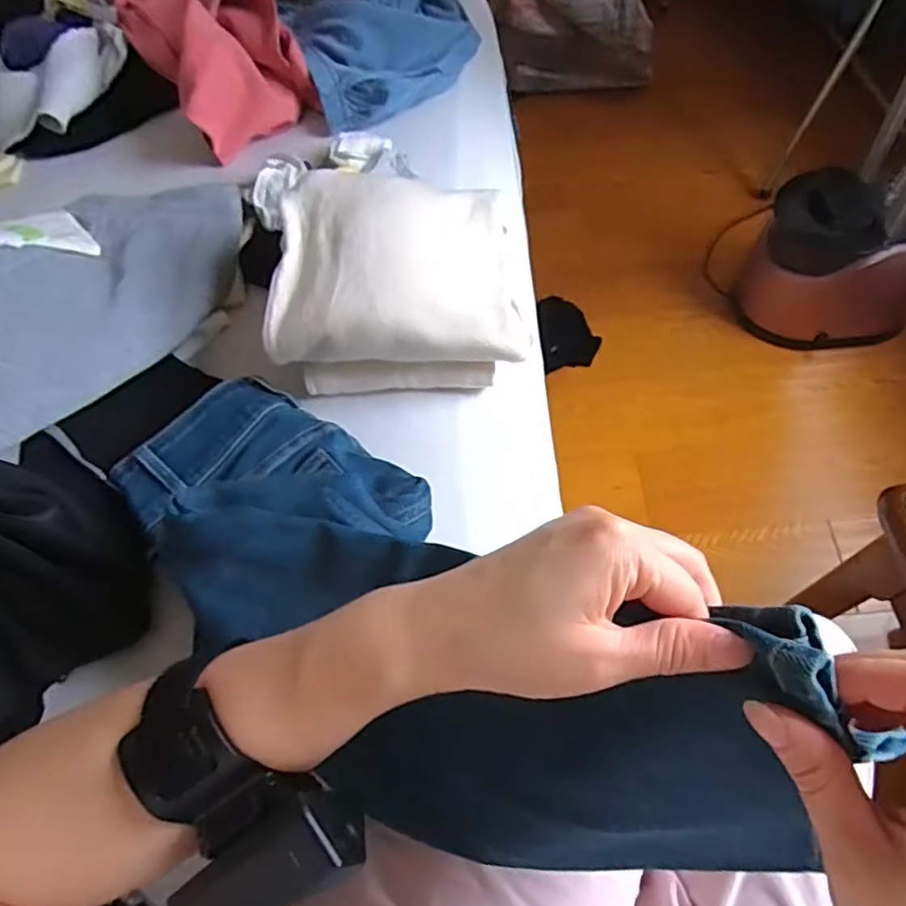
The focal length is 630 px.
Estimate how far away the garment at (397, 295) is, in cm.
59.1
